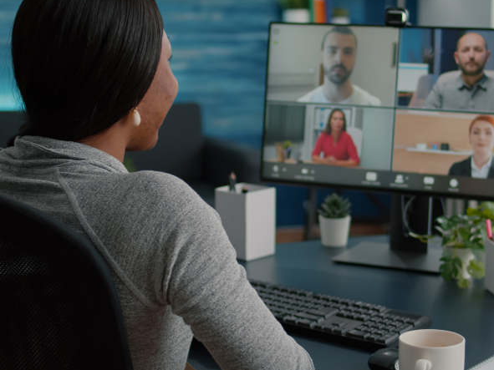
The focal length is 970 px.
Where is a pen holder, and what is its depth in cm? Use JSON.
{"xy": [248, 219], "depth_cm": 192.9}
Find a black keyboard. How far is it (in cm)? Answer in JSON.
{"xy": [337, 317], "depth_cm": 158.4}
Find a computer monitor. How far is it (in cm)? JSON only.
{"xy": [404, 110], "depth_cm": 191.1}
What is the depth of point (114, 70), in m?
1.305
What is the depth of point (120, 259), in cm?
126.9
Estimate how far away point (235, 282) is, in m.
1.284
